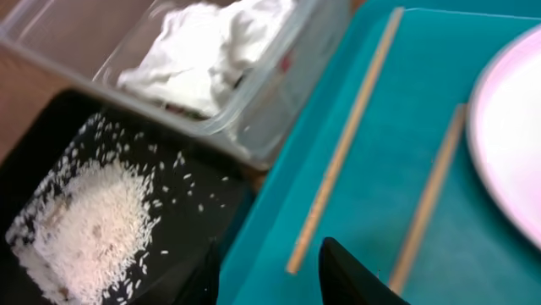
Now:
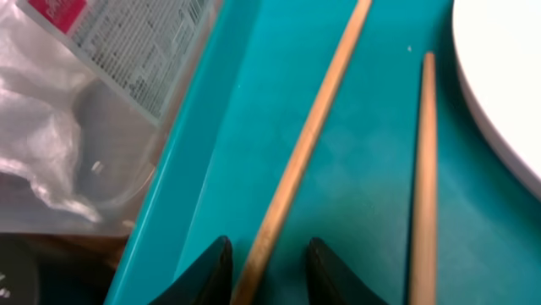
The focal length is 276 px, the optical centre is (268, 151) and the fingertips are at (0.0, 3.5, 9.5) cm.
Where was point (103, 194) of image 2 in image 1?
[253, 146]
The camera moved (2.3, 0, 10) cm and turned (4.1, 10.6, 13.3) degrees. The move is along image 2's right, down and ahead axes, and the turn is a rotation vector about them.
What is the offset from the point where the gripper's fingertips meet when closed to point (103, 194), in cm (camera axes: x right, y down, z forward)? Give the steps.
Same point in image 1: (253, 146)
Lens distortion: small
Without the rotation = (253, 146) rotated by (-4.1, -10.6, -13.3) degrees = (203, 176)
Parallax in x = 203 − 103 = 100 px
Pixels from centre = 203 − 268 = -65 px
Depth = (focal length × move right − pixels from centre × move ahead) / parallax = (276 × 2.3 − (-65) × 10) / 100 = (634.8 − (-650)) / 100 = 1284.8 / 100 = 12.8 cm
Right of the camera = (x − centre x) × depth / focal length = (103 − 268) × 12.8 / 276 = -7.7 cm
Down from the camera = (y − centre y) × depth / focal length = (194 − 151) × 12.8 / 276 = 2.0 cm
From the fingertips = (right, down, depth) − fingertips = (-7.7, 2.0, 12.8) − (0.0, 3.5, 9.5) = (-7.7, -1.5, 3.3) cm
Would the fingertips close on that exact spot? no
